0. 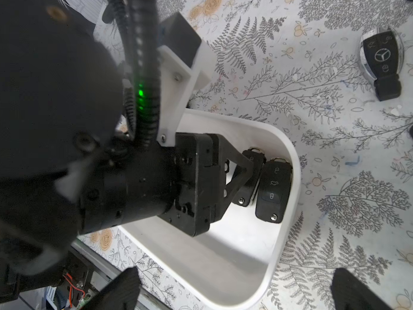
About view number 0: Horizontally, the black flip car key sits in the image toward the right.
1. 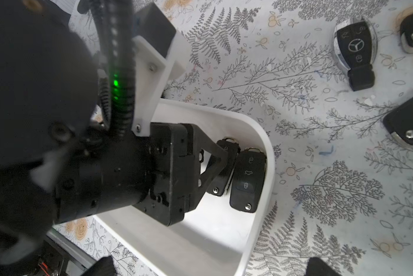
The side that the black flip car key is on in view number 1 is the right.
